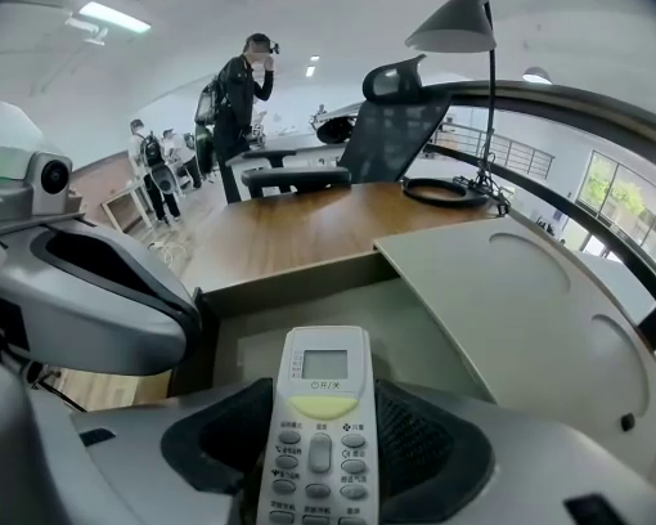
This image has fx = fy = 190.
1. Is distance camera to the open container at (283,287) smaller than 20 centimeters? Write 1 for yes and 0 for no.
1
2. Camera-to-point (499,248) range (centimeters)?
about 13.1 centimeters
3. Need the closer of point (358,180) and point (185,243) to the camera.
point (358,180)
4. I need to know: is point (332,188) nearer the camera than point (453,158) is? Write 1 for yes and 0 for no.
1
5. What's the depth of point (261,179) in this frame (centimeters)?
about 34.9 centimeters
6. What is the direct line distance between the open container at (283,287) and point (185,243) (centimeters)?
about 238.9 centimeters
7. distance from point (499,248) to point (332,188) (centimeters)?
about 33.1 centimeters
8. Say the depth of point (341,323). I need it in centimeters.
about 14.0 centimeters
